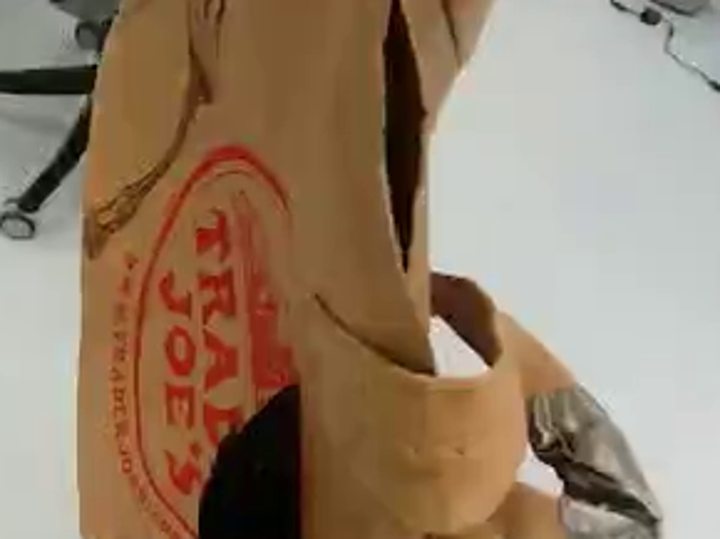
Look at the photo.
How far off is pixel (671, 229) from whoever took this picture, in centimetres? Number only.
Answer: 163.2
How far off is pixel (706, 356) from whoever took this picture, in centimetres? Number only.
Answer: 137.9
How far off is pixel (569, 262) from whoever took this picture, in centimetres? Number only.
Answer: 145.1
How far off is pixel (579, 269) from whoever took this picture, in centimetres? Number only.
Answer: 144.4
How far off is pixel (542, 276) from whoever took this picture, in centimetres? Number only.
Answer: 139.6
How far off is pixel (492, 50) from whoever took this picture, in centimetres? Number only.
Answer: 196.6
